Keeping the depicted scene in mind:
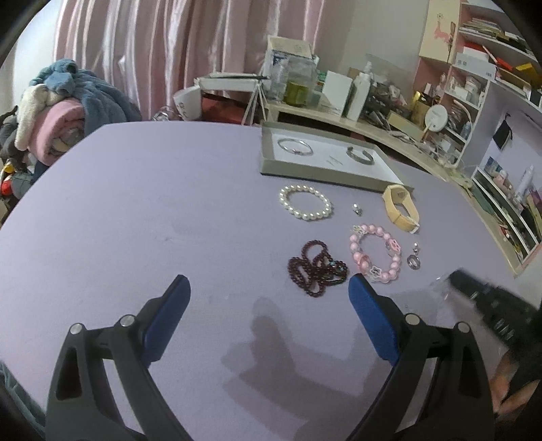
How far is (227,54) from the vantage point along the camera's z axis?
0.753 meters

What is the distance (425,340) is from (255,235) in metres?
0.187

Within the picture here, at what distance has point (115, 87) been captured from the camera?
691mm

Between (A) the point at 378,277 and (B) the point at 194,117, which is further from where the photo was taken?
(B) the point at 194,117

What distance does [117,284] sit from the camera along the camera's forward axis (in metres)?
0.148

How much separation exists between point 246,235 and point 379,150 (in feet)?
1.378

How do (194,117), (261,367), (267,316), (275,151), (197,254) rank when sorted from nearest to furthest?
(261,367)
(267,316)
(197,254)
(275,151)
(194,117)

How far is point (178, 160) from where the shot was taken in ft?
0.994

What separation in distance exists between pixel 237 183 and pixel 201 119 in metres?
0.544

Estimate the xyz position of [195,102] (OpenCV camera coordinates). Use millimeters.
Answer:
(-247, -397, 581)

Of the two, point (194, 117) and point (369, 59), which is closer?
point (194, 117)

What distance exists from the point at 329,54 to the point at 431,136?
71.0 centimetres

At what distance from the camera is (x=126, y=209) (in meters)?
0.213

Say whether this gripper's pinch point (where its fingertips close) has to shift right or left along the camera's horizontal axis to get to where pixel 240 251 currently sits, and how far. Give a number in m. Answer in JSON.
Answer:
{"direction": "left", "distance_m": 0.029}

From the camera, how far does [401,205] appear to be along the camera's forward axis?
325mm

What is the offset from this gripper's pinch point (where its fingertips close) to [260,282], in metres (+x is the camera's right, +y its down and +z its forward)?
(-0.009, 0.019, 0.052)

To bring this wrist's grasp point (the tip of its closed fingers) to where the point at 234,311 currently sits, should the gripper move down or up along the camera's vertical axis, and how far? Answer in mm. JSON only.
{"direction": "down", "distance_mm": 39}

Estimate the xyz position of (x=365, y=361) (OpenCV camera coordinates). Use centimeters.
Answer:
(8.3, 12.1, 13.7)

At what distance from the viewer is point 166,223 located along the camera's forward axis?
21.0 cm

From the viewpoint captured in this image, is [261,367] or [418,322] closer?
[418,322]

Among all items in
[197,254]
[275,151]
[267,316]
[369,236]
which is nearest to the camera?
[267,316]

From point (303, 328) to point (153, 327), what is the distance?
0.126 m

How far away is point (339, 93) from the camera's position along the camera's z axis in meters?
0.712

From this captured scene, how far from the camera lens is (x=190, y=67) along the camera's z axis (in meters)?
0.766

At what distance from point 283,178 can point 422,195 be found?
0.336 meters

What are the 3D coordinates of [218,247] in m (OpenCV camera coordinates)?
(-0.051, 0.025, 0.201)

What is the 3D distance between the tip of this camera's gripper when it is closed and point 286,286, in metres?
0.060
